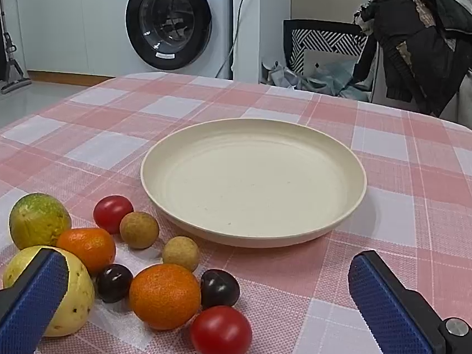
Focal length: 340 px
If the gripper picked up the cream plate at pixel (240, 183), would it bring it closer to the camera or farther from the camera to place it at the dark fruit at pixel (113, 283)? closer
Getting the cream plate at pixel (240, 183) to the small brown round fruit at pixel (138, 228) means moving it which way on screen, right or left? left
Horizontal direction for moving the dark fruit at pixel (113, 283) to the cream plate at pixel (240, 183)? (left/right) right
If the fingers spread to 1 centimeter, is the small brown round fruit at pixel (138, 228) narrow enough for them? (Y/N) N
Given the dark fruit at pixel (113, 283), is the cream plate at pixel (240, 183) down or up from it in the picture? up
